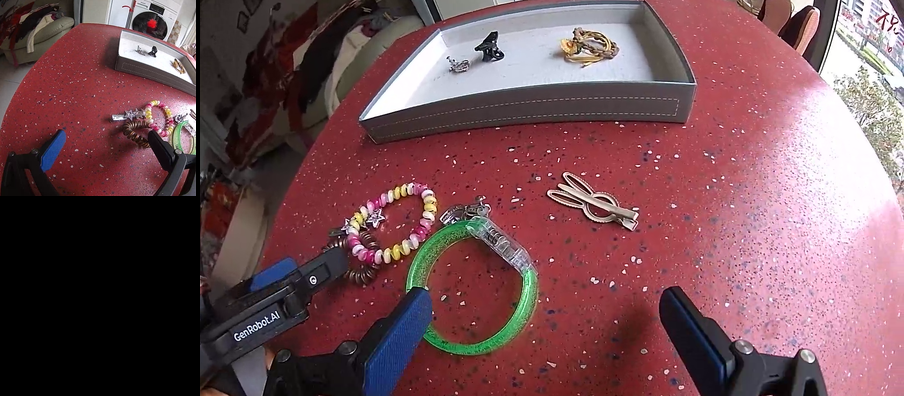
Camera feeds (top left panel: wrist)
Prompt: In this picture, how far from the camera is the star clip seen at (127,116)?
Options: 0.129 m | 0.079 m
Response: 0.129 m

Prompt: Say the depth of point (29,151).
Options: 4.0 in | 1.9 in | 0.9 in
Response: 4.0 in

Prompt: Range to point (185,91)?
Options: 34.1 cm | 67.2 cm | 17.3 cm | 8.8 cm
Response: 17.3 cm

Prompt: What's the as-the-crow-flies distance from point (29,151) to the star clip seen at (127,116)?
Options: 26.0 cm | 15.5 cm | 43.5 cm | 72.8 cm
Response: 15.5 cm

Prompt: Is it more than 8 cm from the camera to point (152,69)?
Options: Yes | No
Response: Yes

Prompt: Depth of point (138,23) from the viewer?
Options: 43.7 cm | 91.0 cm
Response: 91.0 cm

